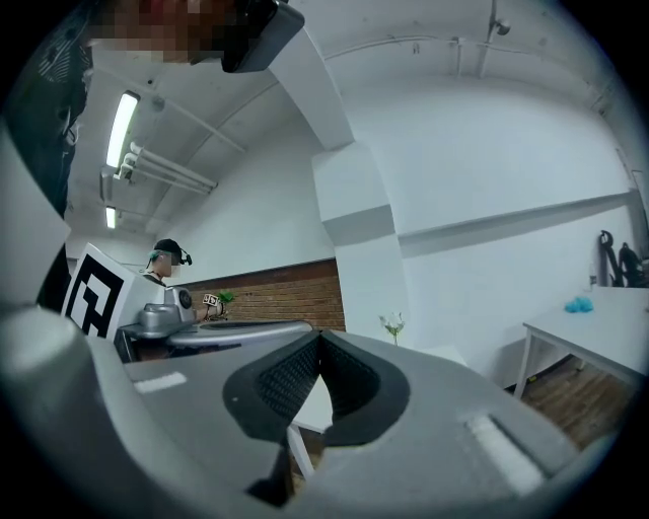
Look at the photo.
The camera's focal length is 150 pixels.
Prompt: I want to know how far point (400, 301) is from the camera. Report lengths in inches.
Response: Approx. 31.7 inches.

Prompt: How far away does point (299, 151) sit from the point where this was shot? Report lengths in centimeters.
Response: Approx. 127.4 centimeters.

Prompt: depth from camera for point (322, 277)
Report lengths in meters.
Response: Approx. 1.211 meters.

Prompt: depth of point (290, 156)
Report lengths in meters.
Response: Approx. 1.309 meters.

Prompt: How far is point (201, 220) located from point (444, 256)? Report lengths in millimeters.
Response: Approx. 2814 millimeters.

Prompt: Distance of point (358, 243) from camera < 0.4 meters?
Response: No.

